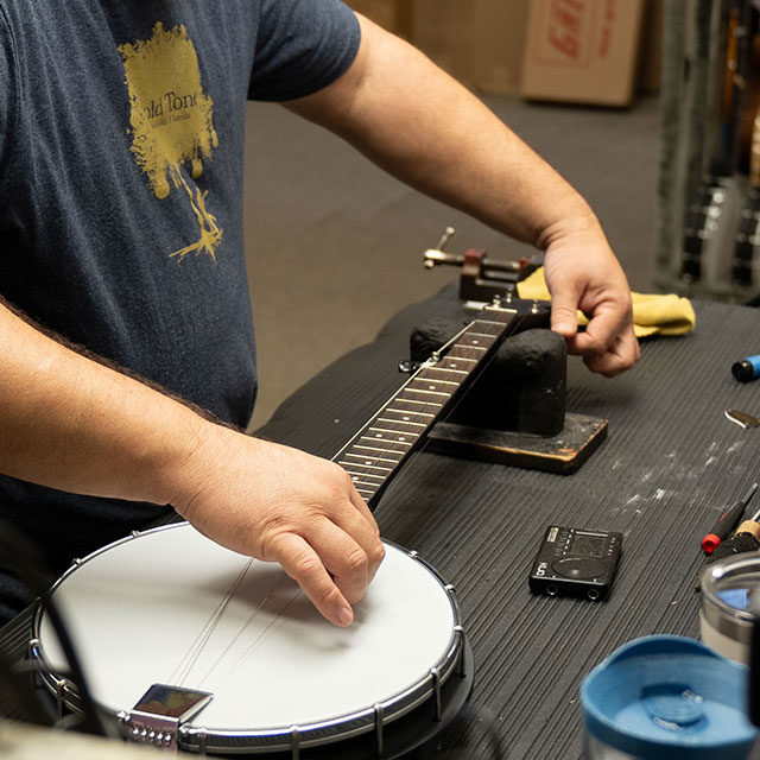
Question: Tell me whether the screwdriver at (727, 523) is closer to the camera than the banjo rim.
Answer: no

Question: Tell me whether the spot at (407, 441) is closer to the camera than the yellow cloth.
Answer: yes

Question: Tell me whether the spot at (58, 100) is closer to the camera than the banjo string at (206, 632).
Answer: no

Question: Tell me whether the spot at (165, 106) is closer to the camera than the spot at (170, 436).
Answer: no

